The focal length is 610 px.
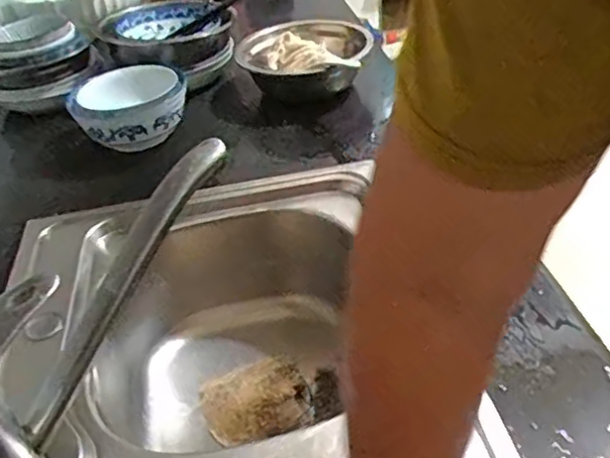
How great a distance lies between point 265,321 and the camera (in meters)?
0.73

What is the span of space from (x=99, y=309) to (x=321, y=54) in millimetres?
561

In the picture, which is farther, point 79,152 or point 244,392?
point 79,152

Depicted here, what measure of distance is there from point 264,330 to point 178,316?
0.10 m

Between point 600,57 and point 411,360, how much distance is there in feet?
0.55

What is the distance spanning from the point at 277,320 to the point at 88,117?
0.34 m

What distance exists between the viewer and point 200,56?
0.88 m

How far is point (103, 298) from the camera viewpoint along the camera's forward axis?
1.428 feet

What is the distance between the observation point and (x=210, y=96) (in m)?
0.94

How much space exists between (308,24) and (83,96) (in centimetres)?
34.1

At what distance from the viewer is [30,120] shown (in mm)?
905

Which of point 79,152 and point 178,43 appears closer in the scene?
point 178,43

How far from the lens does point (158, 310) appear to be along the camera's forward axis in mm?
713

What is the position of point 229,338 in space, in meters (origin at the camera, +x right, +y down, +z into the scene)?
(-0.090, 0.130, 0.728)

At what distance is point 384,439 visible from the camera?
33.5 centimetres

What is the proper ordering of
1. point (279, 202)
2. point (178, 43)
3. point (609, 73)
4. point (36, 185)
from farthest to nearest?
1. point (36, 185)
2. point (178, 43)
3. point (279, 202)
4. point (609, 73)

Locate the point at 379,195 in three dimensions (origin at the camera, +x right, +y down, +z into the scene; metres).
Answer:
(0.037, -0.016, 0.303)

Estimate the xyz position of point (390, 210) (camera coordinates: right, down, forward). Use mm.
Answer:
(42, -9, 302)

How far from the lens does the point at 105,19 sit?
3.183 feet

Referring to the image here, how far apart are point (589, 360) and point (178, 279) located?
1.421 feet

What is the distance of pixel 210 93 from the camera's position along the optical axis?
0.94m

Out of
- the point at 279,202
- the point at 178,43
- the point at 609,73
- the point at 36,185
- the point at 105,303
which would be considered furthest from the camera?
the point at 36,185
